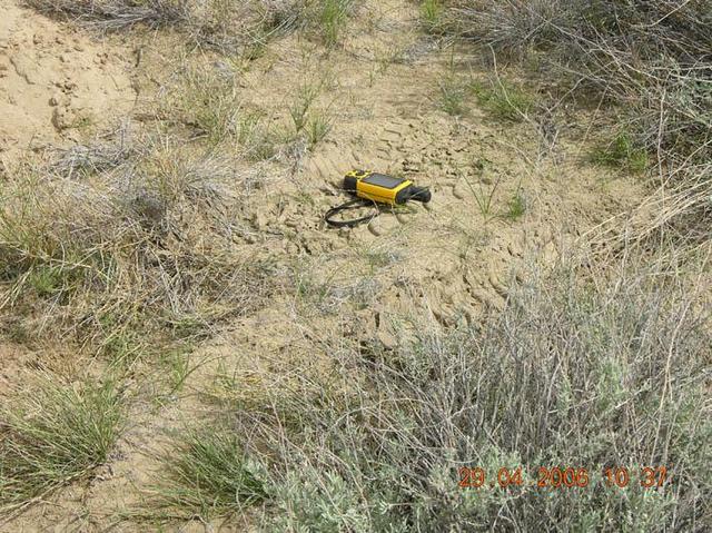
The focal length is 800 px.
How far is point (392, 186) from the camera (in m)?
3.61
